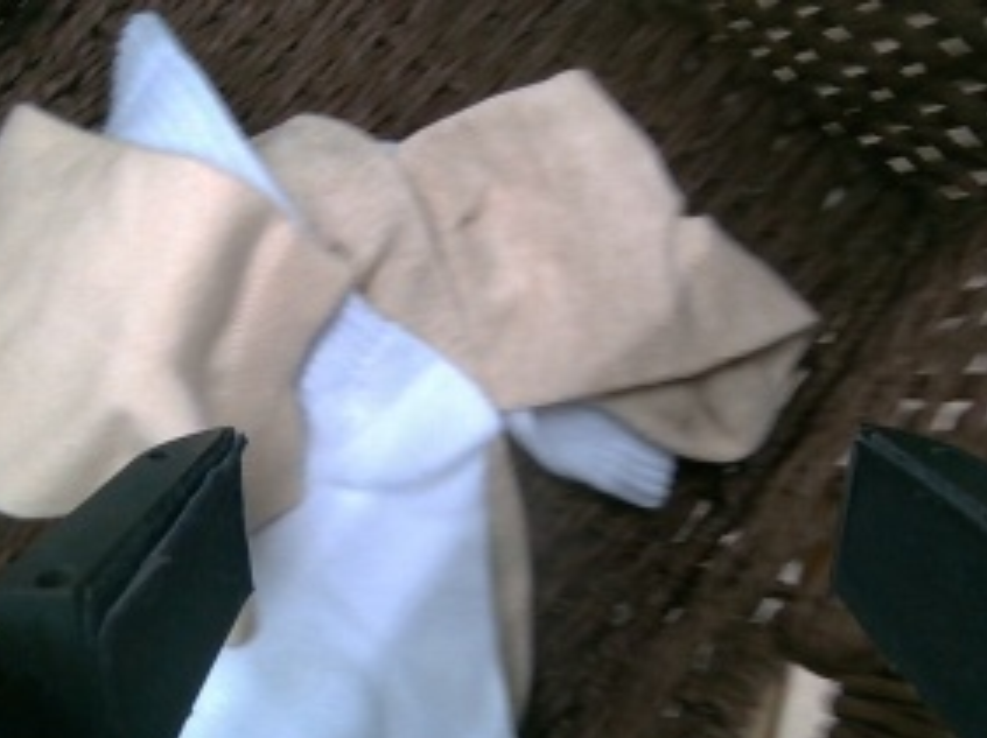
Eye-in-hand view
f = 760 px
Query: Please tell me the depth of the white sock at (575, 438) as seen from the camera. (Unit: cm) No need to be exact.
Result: 20
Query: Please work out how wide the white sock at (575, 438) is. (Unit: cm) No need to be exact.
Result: 2
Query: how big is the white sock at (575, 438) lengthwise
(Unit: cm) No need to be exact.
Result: 5
